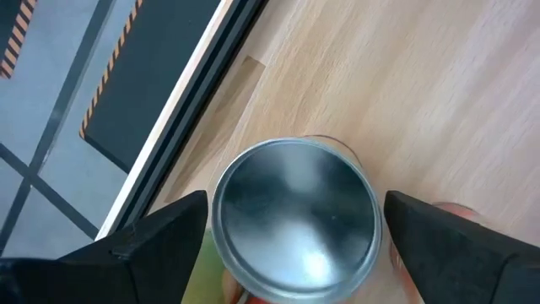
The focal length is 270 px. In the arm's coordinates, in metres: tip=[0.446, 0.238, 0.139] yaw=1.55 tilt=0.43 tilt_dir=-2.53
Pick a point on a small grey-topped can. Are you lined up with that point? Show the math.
Small grey-topped can: at (297, 228)
Where the gripper would land: (297, 202)
Gap right in the image ≈ 0.001 m
Gap up in the image ≈ -0.009 m
Image right, in the arm's axes = (cos(yaw), sin(yaw)) = (cos(1.55), sin(1.55)) = (0.021, 1.000)
Image up, in the arm's axes = (-sin(yaw), cos(yaw)) = (-1.000, 0.021)
Move = gap right × image right + gap up × image up = 0.001 × (0.021, 1.000) + (-0.009) × (-1.000, 0.021) = (0.009, 0.001) m
New position = tip + move = (0.446, 0.238) + (0.009, 0.001) = (0.455, 0.239) m
Length of the move = √(0.009² + 0.001²) = 0.009 m
Lined up (within 0.02 m)? 0.009 < 0.02, so yes
